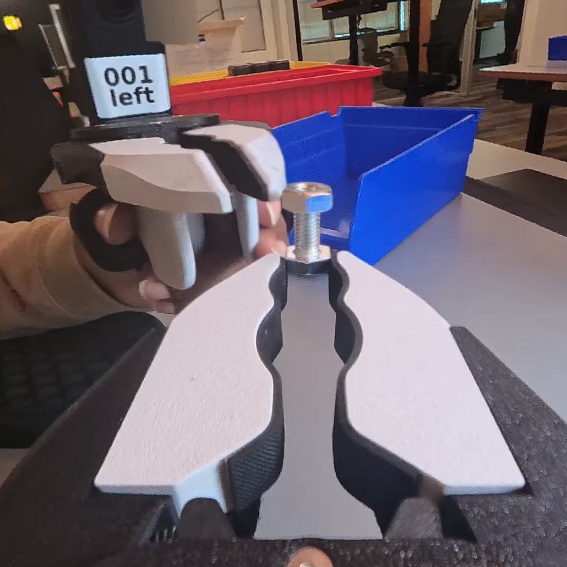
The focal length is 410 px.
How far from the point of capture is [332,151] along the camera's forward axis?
2.039 ft

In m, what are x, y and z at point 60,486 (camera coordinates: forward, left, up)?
(0.065, 0.033, -0.031)

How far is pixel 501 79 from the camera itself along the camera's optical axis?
201.6 centimetres

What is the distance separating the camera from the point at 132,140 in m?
0.185

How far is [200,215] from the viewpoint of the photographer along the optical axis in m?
0.196

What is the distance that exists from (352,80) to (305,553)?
2.894 feet

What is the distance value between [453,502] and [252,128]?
0.160 metres

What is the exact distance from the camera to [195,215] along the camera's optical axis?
192 millimetres

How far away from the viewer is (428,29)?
163.02 inches

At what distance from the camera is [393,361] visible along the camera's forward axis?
0.084m

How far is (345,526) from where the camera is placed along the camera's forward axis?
0.641 ft

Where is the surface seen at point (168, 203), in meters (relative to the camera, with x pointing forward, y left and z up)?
(0.132, 0.035, 0.025)

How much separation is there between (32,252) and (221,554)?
0.308 meters

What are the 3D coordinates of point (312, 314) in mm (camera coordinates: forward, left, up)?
(346, -26, -26)

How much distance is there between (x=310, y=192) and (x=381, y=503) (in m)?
0.080

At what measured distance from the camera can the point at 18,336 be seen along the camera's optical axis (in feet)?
1.125
